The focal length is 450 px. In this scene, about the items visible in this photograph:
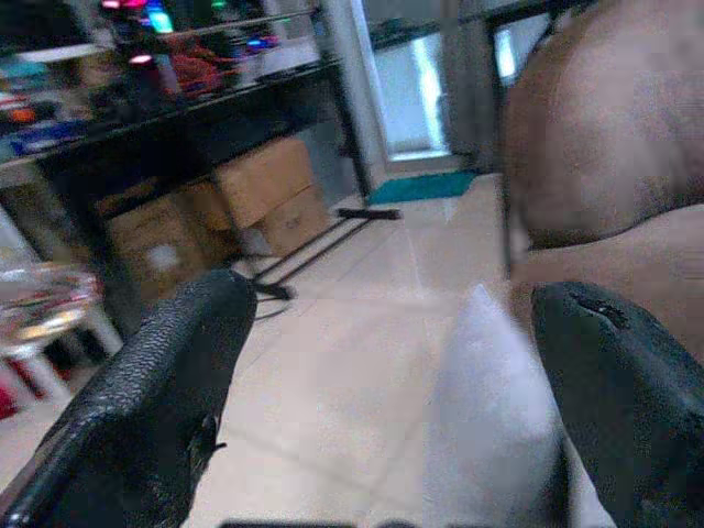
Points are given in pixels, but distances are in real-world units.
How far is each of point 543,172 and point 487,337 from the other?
25.7 centimetres

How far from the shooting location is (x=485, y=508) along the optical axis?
0.495 m

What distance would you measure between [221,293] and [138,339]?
2.0cm

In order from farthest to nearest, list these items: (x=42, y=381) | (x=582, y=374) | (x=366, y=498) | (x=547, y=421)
1. (x=42, y=381)
2. (x=366, y=498)
3. (x=547, y=421)
4. (x=582, y=374)

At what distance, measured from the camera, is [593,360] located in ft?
0.254

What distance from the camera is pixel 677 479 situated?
64 millimetres

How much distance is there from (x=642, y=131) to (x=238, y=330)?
0.746 m

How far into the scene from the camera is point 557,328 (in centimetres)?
9.1

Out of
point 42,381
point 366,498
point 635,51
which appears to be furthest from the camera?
point 42,381

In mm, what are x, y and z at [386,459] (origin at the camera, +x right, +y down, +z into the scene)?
(51, 379, 880)

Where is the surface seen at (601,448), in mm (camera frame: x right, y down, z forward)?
(41, 31, 77)

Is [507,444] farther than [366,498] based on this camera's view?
No

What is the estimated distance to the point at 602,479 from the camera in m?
0.077

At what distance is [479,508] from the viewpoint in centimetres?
50.1

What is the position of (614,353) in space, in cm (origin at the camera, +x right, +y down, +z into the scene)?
(4.1, 1.4, 7.2)

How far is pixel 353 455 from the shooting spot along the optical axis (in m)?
0.906

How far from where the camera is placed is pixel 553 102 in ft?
2.052

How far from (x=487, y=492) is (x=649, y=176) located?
522 millimetres

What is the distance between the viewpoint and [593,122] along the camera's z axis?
62.5cm

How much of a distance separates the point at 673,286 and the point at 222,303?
55.6 centimetres

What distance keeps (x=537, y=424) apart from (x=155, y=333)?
17.31 inches

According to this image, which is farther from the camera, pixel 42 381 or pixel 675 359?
pixel 42 381

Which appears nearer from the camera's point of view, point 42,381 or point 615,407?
point 615,407
